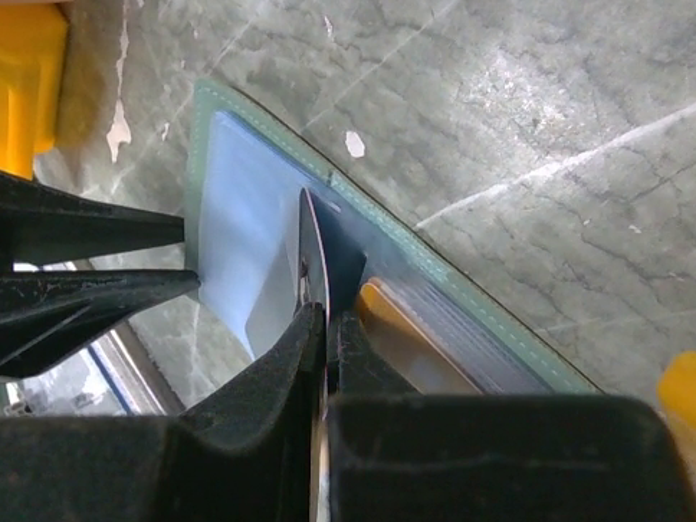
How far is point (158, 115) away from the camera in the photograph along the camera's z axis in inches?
8.73

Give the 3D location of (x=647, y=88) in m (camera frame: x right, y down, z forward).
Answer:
(0.052, -0.030, 0.095)

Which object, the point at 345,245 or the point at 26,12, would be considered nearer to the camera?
the point at 345,245

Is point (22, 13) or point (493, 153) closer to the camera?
point (493, 153)

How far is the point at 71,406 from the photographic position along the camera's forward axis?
0.554m

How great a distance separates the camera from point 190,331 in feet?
0.904

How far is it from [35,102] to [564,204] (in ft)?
0.755

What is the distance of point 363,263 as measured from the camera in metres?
0.153

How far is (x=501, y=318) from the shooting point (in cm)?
13.3

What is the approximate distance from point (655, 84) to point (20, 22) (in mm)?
242

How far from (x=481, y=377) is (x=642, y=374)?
35mm

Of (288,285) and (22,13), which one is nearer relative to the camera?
(288,285)

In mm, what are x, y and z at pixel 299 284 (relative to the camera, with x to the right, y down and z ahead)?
(-14, 7, 166)

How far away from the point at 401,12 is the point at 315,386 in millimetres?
85

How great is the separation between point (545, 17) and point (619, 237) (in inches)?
1.73

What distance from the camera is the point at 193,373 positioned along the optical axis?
29.3 cm

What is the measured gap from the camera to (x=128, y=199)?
27.3 centimetres

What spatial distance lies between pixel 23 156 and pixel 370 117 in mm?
210

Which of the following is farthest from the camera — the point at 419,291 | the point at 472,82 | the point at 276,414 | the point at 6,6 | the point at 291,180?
the point at 6,6

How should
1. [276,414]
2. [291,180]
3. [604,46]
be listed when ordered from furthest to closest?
1. [291,180]
2. [604,46]
3. [276,414]

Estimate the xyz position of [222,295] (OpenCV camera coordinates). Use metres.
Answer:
(-0.050, 0.014, 0.226)

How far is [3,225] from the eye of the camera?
19.4 cm

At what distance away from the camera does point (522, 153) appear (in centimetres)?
11.7
